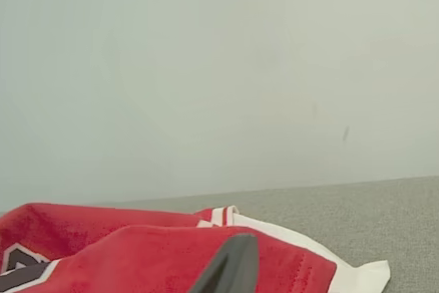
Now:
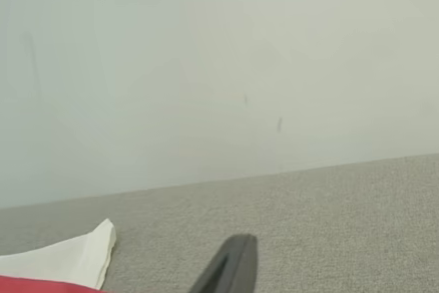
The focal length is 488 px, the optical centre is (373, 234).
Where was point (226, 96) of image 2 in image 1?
[297, 106]
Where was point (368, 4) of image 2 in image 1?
out of view
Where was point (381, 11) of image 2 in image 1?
out of view
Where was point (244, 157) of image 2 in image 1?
[310, 165]
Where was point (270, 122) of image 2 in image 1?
[338, 133]
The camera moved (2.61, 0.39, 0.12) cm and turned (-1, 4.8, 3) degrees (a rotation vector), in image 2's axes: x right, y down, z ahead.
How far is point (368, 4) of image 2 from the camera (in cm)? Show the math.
In image 1: out of view, so can't triangulate
Depth by eye ≈ 53.4 cm
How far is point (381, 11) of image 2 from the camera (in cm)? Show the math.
In image 1: out of view, so can't triangulate
Depth by eye ≈ 53.7 cm
